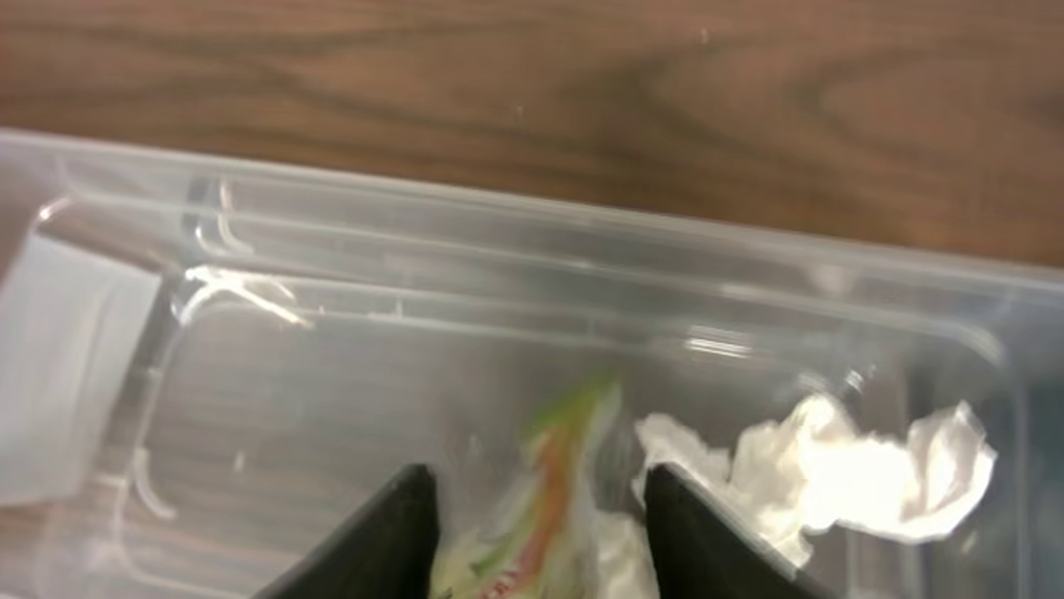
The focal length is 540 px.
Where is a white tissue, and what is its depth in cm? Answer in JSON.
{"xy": [815, 475], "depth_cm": 17.2}
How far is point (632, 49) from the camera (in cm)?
27.6
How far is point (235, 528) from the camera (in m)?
0.22
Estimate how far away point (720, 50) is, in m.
0.27
